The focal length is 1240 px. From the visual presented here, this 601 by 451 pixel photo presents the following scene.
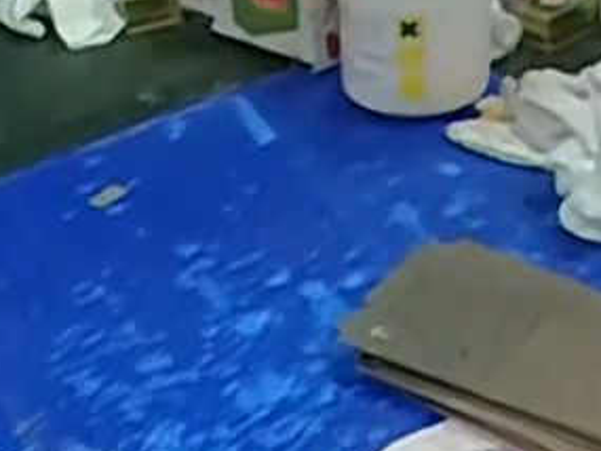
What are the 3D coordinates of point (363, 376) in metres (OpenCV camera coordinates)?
(0.029, 0.069, 0.571)

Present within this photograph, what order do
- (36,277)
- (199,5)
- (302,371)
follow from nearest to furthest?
(302,371) → (36,277) → (199,5)

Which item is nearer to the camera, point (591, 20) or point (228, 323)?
point (228, 323)

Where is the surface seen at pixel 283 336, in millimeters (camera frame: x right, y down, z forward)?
(-8, 53, 600)

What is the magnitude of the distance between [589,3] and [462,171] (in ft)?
0.572

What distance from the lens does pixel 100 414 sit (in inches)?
22.44

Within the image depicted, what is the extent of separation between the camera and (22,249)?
674mm

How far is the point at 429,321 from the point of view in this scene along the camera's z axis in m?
0.566

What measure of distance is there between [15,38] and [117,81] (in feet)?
0.334

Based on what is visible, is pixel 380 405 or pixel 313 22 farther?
pixel 313 22

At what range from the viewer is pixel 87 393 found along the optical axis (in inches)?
22.92

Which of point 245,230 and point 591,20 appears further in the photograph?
point 591,20

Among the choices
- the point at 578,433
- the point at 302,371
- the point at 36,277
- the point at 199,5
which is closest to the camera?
the point at 578,433

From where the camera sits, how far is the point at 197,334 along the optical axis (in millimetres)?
609

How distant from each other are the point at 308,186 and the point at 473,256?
12.0cm

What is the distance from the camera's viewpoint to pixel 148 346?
0.605 metres

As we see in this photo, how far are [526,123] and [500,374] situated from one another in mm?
205

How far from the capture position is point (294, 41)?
806mm

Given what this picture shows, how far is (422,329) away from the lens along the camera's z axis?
564 millimetres

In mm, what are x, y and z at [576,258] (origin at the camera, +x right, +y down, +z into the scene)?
(143, 17, 634)

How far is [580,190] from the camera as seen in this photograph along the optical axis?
2.088 ft

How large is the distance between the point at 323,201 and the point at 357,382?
0.461ft

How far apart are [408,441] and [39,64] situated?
0.452 m
